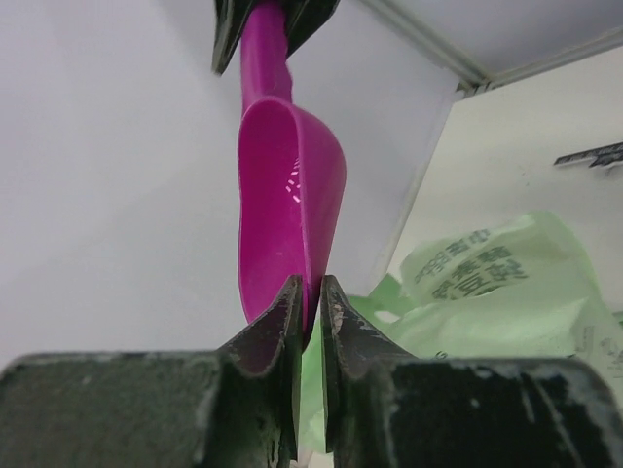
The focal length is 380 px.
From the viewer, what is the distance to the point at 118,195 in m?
0.59

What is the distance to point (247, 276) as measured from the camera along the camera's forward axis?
202 mm

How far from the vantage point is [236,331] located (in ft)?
2.21

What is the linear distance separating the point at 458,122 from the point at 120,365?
0.81 metres

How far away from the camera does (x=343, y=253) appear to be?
73.7 cm

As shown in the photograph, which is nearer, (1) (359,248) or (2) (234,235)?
(2) (234,235)

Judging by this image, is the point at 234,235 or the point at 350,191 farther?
the point at 350,191

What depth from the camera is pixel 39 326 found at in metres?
0.56

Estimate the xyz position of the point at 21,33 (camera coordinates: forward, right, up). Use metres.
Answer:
(0.531, -0.417, 0.281)

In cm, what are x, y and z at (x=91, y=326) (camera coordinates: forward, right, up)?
(59.1, -35.4, -14.6)

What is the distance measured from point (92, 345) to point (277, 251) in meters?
0.55

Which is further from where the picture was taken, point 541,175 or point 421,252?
point 541,175

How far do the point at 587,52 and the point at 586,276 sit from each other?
52.0 cm

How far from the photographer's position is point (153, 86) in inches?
23.47

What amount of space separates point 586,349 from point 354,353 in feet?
0.75

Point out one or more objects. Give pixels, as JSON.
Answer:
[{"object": "empty scoop bowl", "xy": [293, 186]}, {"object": "light green printed bag", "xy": [496, 283]}]

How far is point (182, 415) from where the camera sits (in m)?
0.03

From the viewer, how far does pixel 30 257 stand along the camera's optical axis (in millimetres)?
554
